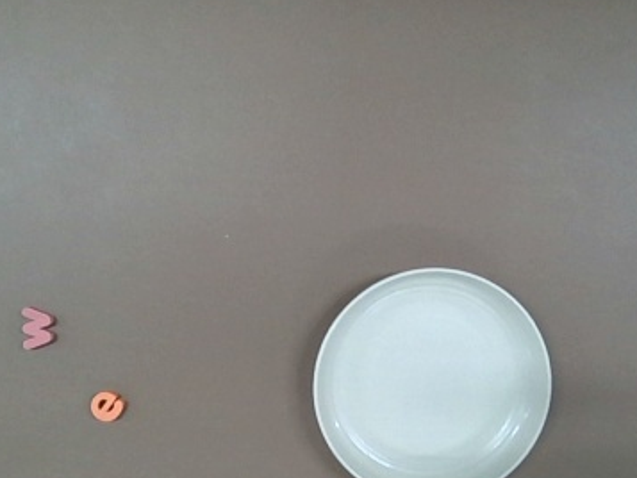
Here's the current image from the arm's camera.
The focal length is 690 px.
Question: What depth does the camera see the surface at [370, 172] at?
Answer: 23.0in

Question: Let me know the depth of the surface at [325, 284].
Answer: 23.0in

Question: I want to know how far the surface at [325, 284] is from the surface at [195, 343].
Answer: 4.8in

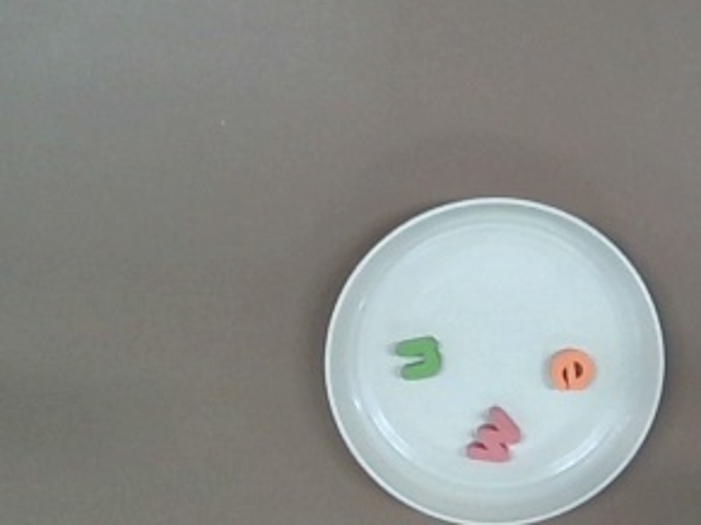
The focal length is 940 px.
Question: What depth does the camera see the surface at [550, 95] at?
Answer: 21.0in

Question: Let me know the depth of the surface at [201, 372].
Answer: 23.1in

Question: I want to know how far the surface at [514, 208] is from the surface at [201, 372].
Answer: 8.5in

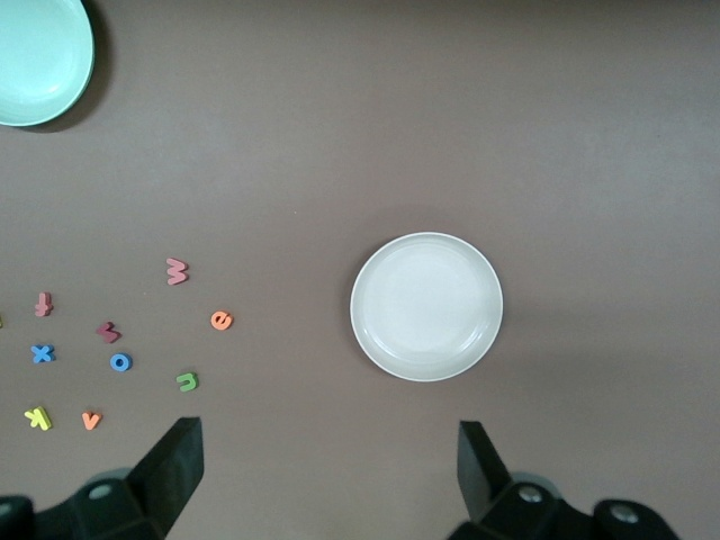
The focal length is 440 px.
Question: What depth does the camera see the surface at [596, 489] at?
Answer: 24.6in

Question: Let me know the depth of the surface at [124, 343].
Answer: 23.6in

Question: I want to know how far the surface at [646, 62] is from the surface at [596, 489].
Answer: 23.1in

